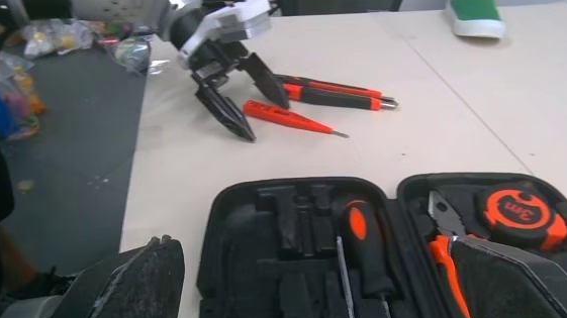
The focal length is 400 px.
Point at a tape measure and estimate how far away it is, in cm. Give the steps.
Pixel: (518, 217)
Edges: (478, 209), (564, 222)
Size in the image = sqrt((564 - 478)**2 + (222 - 209)**2) = 87 px
Actual size ~ 6.3 cm
Distance = focal length * actual size / size in the image = 400 * 6.3 / 87 = 29.0 cm
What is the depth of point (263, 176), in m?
0.377
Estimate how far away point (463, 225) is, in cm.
31.0
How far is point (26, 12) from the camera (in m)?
0.344
